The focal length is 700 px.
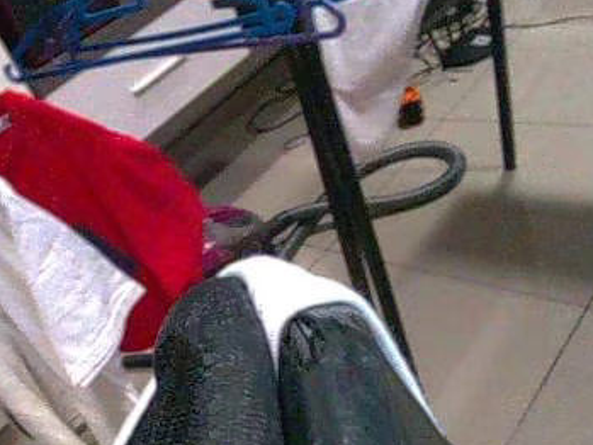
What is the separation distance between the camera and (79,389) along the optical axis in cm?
63.5

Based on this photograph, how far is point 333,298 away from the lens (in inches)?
3.29

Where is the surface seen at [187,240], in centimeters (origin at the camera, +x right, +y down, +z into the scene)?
(-10.1, 1.7, 63.7)

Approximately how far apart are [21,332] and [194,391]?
60.0 centimetres

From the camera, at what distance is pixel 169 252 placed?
62.9cm

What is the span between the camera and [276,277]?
0.09 metres

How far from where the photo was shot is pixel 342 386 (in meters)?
0.07

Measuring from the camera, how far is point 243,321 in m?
0.08

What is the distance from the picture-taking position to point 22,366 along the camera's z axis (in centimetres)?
62.0

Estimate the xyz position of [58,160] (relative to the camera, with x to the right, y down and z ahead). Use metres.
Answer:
(-0.206, -0.054, 0.583)

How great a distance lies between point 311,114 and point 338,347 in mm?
785

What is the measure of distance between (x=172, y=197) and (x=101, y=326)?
0.14 m

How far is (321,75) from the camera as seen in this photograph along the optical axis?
799 millimetres

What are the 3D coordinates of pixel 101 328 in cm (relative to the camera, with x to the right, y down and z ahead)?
(-17.9, 9.8, 61.5)

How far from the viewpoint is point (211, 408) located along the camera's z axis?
0.06m

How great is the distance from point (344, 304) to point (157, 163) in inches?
21.05
